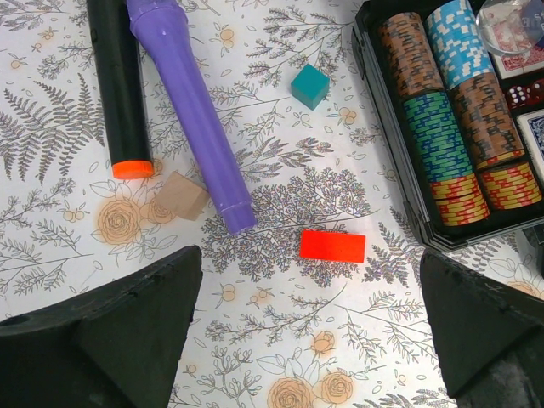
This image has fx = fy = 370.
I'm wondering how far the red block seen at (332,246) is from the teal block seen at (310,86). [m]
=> It's about 0.139m.
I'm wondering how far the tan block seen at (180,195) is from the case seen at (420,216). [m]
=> It's about 0.193m.
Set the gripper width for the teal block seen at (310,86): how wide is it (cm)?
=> Around 3.0cm across.
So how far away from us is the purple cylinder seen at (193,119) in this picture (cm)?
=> It's roughly 30.8cm from the lens.
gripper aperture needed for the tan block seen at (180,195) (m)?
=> roughly 0.037m
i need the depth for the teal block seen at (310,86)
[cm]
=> 31.7cm or so.
